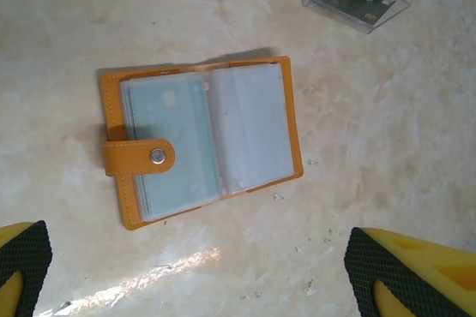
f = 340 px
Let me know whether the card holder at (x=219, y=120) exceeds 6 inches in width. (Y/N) N.
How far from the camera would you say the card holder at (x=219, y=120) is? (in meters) About 0.250 meters.
